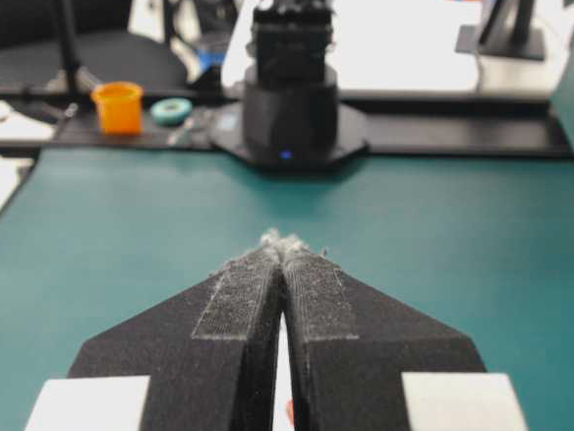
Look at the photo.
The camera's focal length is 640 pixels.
Comparing pixel (x=147, y=103) and pixel (x=281, y=100), the more distant object is pixel (x=147, y=103).
Of pixel (x=317, y=209) and pixel (x=504, y=342), the one nearer the lens is pixel (x=504, y=342).
From the camera's viewpoint, the farther of pixel (x=277, y=163) and pixel (x=460, y=83) is pixel (x=460, y=83).
The camera is separated from pixel (x=389, y=1) by 150.2 cm.
